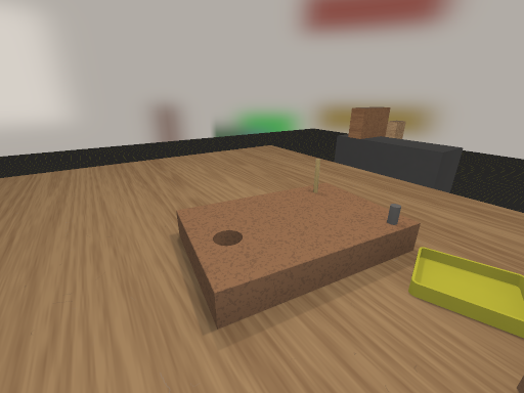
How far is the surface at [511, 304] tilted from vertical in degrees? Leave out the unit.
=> 90
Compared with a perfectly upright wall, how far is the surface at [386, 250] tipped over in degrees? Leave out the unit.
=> 0
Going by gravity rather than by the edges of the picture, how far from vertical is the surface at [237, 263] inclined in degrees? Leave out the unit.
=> 90
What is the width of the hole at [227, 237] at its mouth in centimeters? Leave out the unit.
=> 2.7
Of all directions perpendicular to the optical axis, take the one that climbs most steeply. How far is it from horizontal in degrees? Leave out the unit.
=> 68
